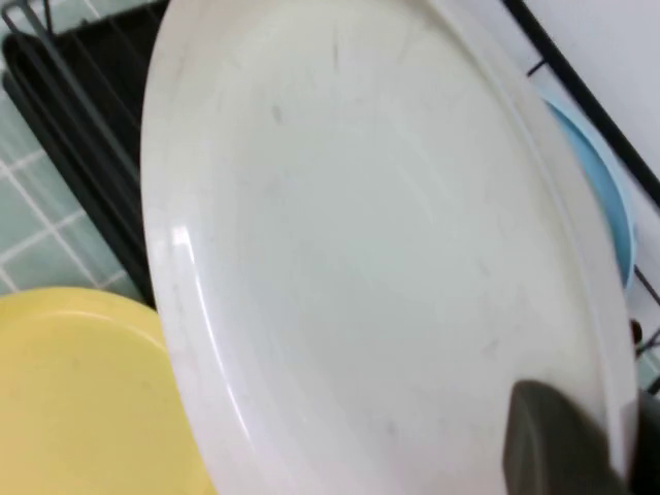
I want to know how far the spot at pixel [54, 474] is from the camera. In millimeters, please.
373 millimeters
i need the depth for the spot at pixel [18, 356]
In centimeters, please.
38.6 centimeters
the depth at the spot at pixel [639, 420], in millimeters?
98 millimeters
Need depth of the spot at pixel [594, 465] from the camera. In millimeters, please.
84 millimeters
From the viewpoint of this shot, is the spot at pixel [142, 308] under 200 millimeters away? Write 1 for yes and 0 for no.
0
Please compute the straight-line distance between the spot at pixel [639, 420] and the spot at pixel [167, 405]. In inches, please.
13.8 inches
